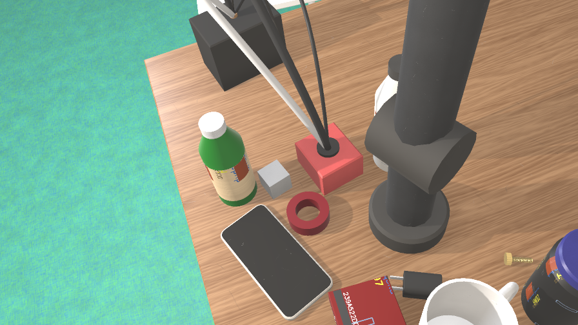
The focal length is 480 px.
<question>i need the depth for the mug at (x=469, y=304)
[A] 0.23 m
[B] 0.11 m
[C] 0.50 m
[D] 1.06 m</question>
<answer>C</answer>
<question>Give an estimate of the distance between the mug at (x=469, y=304) and the point at (x=391, y=242).
[A] 0.11 m
[B] 0.07 m
[C] 0.04 m</question>
<answer>A</answer>
<question>I'm wondering how far the point at (x=220, y=178) is from the block at (x=275, y=179).
[A] 0.25 m
[B] 0.08 m
[C] 0.04 m
[D] 0.14 m</question>
<answer>B</answer>
<question>what is distance between the point at (x=184, y=31) and the phone at (x=277, y=262)
[A] 1.18 m
[B] 1.80 m</question>
<answer>B</answer>
<question>The block at (x=275, y=179) — depth?
[A] 0.64 m
[B] 0.40 m</question>
<answer>A</answer>
<question>farther from camera: the phone at (x=277, y=262) than the point at (x=184, y=31)?
[A] No
[B] Yes</question>
<answer>A</answer>
<question>Could you estimate how far the point at (x=354, y=313) is from the camera?
[A] 0.53 m
[B] 1.03 m</question>
<answer>A</answer>
